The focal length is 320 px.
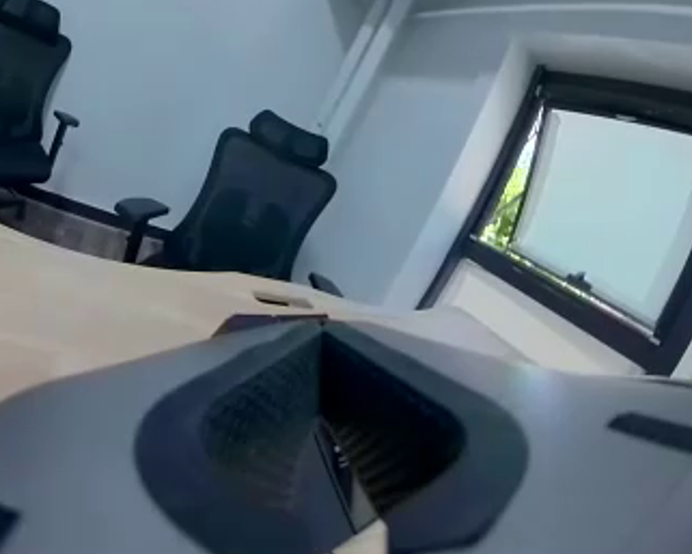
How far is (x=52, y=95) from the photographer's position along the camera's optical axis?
98.5cm

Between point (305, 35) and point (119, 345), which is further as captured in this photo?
point (305, 35)

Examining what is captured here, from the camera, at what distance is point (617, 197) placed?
1.098 metres

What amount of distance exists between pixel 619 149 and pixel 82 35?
2.378m

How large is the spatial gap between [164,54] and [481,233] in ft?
5.538

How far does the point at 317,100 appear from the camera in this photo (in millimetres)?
1706

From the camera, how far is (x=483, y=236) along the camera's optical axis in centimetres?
136.7

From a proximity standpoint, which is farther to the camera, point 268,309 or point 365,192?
point 365,192

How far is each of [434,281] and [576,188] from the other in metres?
0.730

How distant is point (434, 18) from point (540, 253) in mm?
1258

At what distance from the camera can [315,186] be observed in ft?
3.907

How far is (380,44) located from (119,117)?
52.82 inches

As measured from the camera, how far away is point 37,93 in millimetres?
862

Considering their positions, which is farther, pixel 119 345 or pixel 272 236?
pixel 272 236

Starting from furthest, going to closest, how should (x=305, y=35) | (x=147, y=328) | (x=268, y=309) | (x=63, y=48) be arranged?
(x=305, y=35) > (x=63, y=48) > (x=268, y=309) > (x=147, y=328)

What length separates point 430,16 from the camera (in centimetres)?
128.5

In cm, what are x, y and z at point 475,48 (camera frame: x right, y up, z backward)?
(57.4, 90.7, -108.6)

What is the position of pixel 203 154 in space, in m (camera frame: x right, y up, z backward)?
(-0.765, 0.623, -1.544)

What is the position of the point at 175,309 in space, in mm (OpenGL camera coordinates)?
(-196, -46, -364)

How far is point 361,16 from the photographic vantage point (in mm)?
1522

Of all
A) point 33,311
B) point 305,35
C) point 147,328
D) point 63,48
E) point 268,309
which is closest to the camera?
point 33,311

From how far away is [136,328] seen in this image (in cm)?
30.2

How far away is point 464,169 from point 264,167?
76.0cm
